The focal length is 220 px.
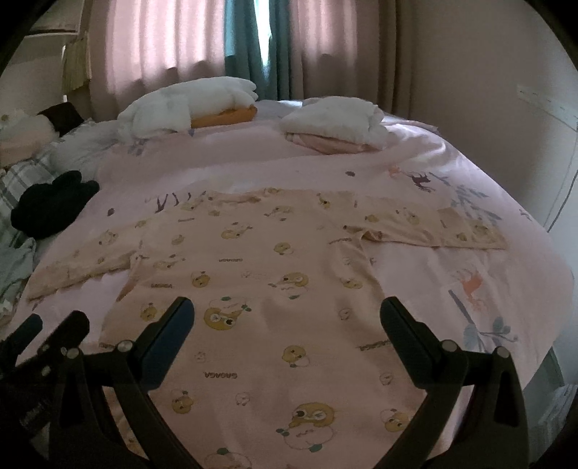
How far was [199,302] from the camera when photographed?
224mm

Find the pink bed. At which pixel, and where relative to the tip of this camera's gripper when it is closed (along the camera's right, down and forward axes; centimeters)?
(415,173), offset (33.2, -20.2, 37.0)

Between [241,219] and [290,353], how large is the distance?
229 mm

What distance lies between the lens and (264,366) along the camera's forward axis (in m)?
0.174

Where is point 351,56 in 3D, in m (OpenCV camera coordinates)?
(0.393, -1.143, 1.022)

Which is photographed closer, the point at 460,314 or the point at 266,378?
the point at 266,378

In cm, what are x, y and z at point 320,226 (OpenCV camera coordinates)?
(4.6, -1.6, 33.2)

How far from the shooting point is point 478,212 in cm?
36.5

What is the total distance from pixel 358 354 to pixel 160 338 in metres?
0.174

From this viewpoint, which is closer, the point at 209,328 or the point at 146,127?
the point at 209,328

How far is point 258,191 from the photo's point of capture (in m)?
0.425

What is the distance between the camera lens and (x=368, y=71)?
3.593ft

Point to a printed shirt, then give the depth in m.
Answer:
(253,274), 0.259 m

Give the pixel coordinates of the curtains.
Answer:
(163, 40)

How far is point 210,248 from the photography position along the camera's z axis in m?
0.300

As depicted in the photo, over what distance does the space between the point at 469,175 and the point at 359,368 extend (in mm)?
673

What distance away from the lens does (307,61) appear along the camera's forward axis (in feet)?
3.348

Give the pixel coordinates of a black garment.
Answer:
(51, 209)

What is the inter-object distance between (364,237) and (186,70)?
4.572 feet

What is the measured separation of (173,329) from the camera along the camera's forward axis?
0.263ft

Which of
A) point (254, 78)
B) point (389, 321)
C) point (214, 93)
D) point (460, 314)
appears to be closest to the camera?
point (389, 321)
